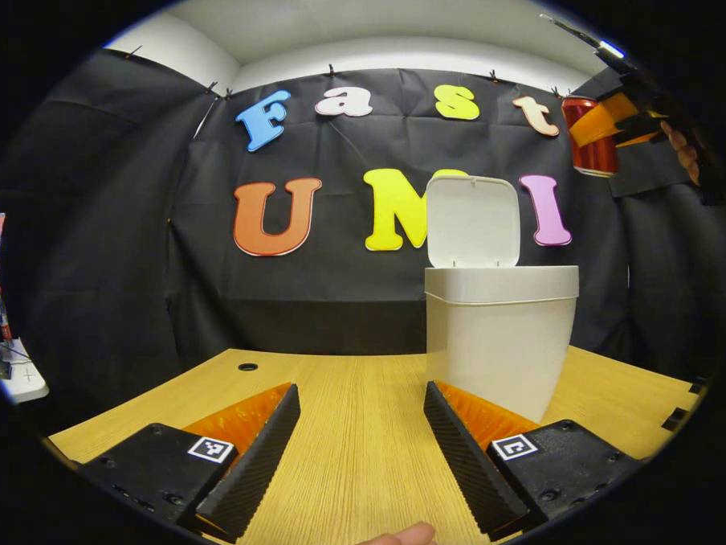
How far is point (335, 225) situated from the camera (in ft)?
2.438

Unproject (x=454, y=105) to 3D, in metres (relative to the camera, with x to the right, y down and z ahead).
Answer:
(0.359, -0.752, 0.764)

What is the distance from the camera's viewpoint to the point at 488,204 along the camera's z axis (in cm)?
41.1

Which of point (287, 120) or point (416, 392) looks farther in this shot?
point (287, 120)

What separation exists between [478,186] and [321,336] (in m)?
0.592

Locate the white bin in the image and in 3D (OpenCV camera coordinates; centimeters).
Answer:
(498, 340), at (15.1, 8.4, 24.9)

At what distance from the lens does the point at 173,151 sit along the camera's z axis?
63.9cm

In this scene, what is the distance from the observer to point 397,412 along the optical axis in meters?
0.366

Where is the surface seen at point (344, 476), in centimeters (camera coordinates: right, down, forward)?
(-2.3, 26.9, 20.9)

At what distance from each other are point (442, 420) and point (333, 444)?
26.2 centimetres

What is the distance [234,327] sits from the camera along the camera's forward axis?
2.380ft

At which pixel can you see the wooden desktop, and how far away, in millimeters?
(352,436), 301 millimeters

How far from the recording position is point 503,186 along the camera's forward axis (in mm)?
403

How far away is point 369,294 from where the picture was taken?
0.703 m

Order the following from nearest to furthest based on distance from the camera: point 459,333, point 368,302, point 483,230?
point 459,333 < point 483,230 < point 368,302

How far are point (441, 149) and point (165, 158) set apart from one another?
967mm

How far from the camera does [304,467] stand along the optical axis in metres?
0.221

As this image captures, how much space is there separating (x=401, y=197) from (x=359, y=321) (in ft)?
1.417

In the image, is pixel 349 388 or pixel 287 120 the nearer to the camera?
pixel 349 388
